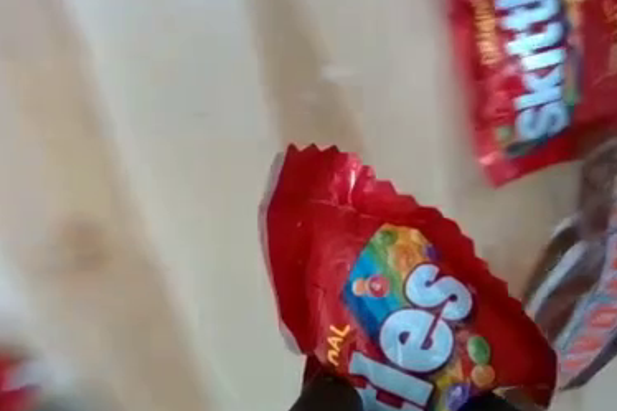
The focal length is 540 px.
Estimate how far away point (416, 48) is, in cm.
14.4
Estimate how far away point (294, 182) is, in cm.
9.3
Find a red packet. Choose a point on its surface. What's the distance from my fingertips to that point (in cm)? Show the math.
Where the fingertips would meet: at (390, 376), depth ≈ 11.0 cm
Red packet: at (396, 309), depth ≈ 8.6 cm
Forward = object depth - fingertip depth = 8.6 - 11.0 = -2.4 cm
Right of the fingertips ≈ -0.1 cm
Down from the fingertips ≈ -1.5 cm
Total distance = √(forward² + right² + down²) = √((-2.4)² + (-0.1)² + (-1.5)²) = 2.8 cm
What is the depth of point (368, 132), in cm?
15.2
